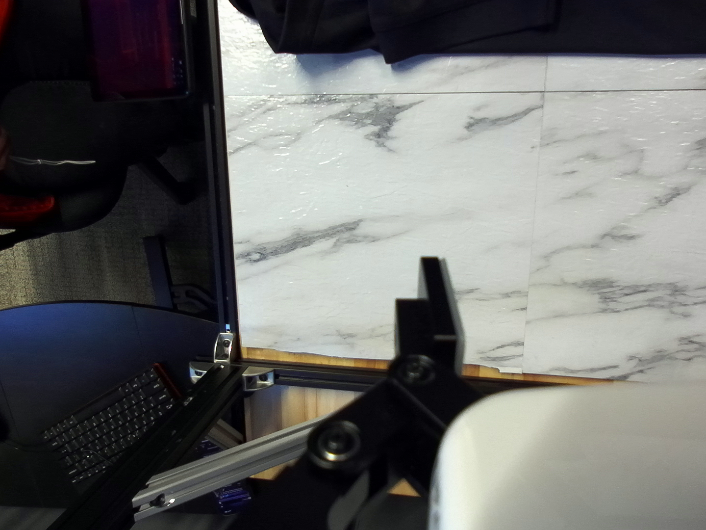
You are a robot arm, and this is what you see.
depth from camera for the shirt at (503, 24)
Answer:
44.0 centimetres
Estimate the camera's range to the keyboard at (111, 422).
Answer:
87.5 centimetres
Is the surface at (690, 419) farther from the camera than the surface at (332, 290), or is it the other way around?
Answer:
The surface at (332, 290)
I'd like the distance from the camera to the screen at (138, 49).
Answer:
55.4 centimetres
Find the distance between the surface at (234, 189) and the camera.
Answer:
53.9 centimetres
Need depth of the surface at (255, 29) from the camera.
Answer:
49.5 centimetres
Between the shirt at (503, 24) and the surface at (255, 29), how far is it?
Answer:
22.9 centimetres
